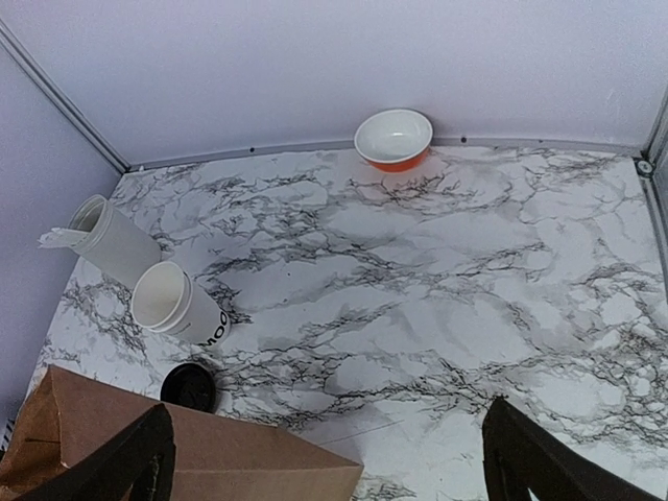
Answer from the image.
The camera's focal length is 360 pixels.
Q1. Forward gap along the tool axis between gripper tips and the cup @ (170,305)? Reply in plain English.
A1. Close to 28.2 cm.

Q2. you're the gripper. is the black lid @ (189,386) less than 79 cm from your fingertips? Answer yes or no.
A2. yes

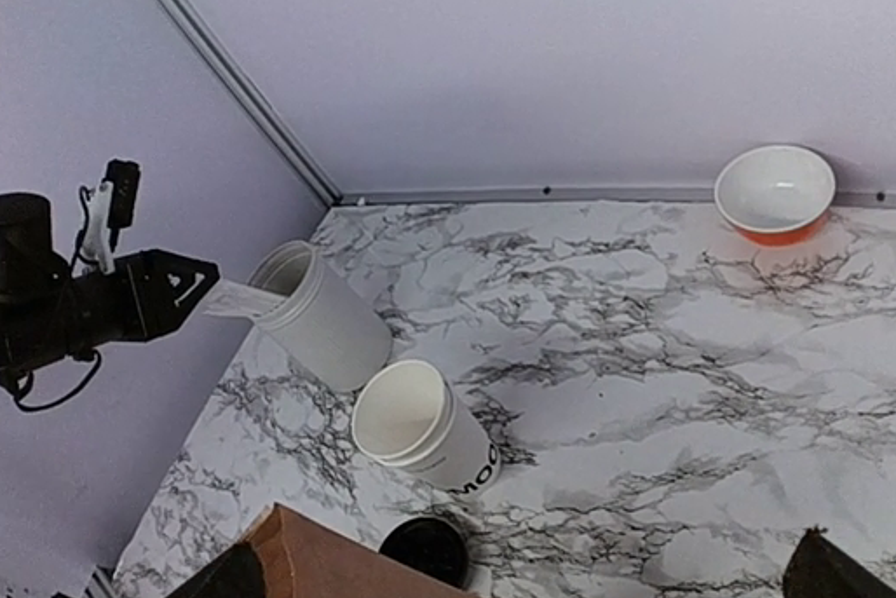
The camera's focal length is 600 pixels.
Q3. Forward gap along the tool axis between gripper tips and the cup @ (414,424)? Reply in plain English.
A3. Close to 30.9 cm.

Q4. you're the gripper. is the black lid @ (427,546) less than 78 cm from your fingertips? Answer yes or no.
A4. yes

